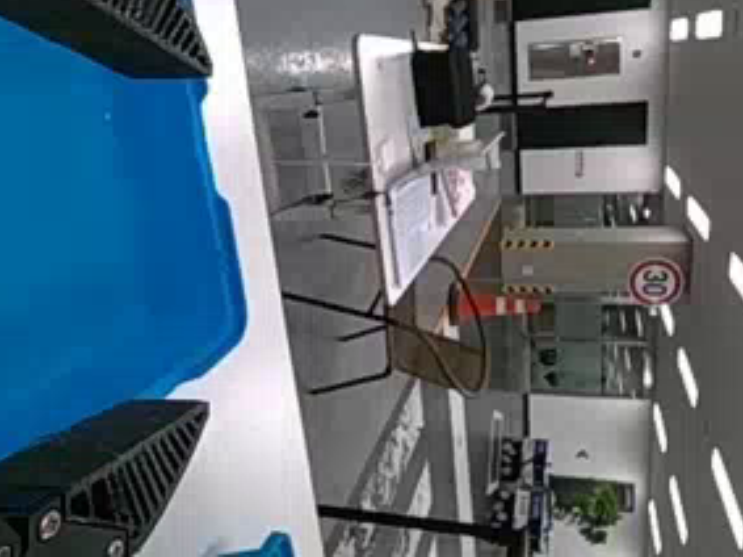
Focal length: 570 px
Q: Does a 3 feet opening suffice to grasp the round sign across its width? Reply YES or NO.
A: YES.
